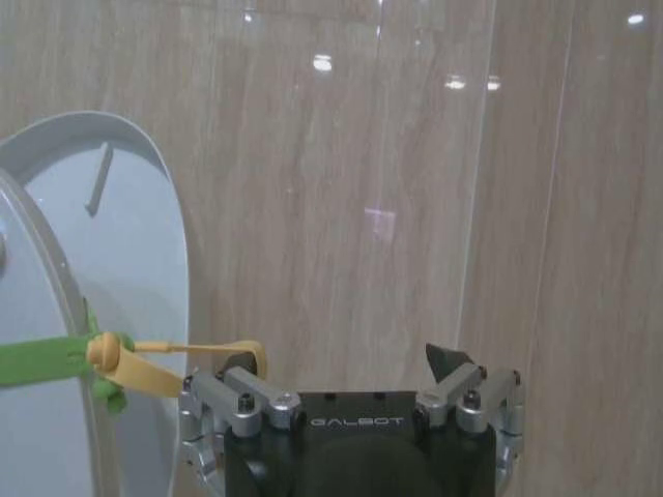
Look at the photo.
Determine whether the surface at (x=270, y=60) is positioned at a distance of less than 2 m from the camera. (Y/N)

Y

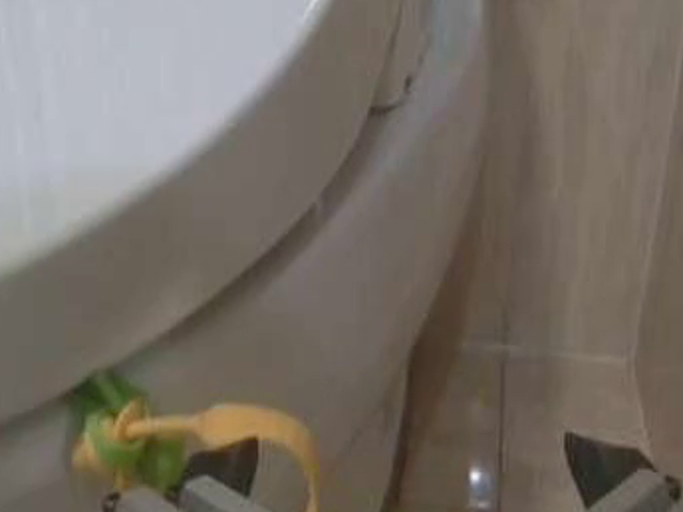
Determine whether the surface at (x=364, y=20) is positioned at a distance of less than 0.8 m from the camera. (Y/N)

Y

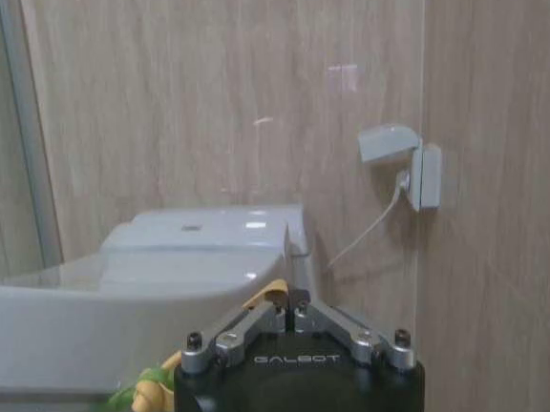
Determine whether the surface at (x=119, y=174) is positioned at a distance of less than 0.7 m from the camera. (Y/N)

N

